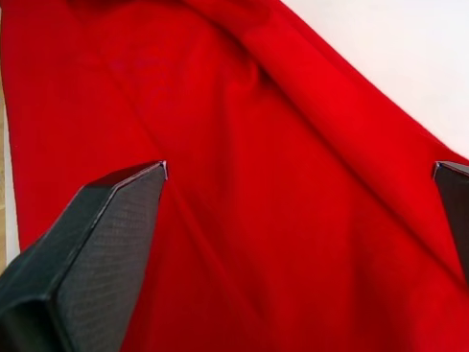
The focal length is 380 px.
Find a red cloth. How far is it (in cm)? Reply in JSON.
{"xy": [303, 248], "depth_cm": 15.0}
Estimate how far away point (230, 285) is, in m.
0.138
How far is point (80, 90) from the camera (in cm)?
22.1
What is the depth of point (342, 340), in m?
0.127
